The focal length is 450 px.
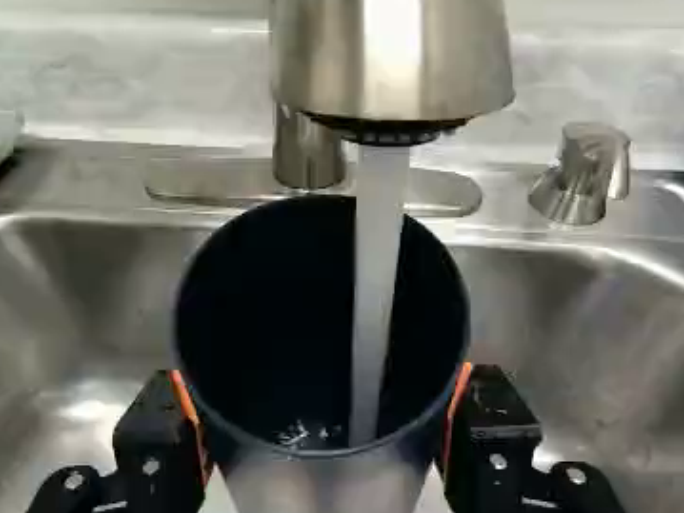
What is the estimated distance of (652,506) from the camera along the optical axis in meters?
0.323

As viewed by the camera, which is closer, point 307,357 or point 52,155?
point 307,357

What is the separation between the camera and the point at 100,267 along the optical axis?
0.359m

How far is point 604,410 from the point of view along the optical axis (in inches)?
14.11

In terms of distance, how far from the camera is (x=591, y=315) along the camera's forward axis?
335mm

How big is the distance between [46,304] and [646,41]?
1.733 feet

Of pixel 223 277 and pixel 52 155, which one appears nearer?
pixel 223 277

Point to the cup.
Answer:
[324, 508]

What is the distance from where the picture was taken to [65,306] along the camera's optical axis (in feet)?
1.243

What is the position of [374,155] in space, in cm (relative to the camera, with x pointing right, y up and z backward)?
(0.7, 2.3, -10.6)

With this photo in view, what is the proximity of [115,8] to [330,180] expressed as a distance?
0.245 meters

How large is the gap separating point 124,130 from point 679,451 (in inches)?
19.82

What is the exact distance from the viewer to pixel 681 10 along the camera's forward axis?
0.365 metres

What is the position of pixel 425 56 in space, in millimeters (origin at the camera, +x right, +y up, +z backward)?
(16, 39, -90)

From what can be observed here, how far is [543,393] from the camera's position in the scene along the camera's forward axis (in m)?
0.385

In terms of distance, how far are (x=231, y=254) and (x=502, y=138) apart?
1.099 ft

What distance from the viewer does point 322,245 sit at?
0.152 meters

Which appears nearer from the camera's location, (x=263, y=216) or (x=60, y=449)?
(x=263, y=216)
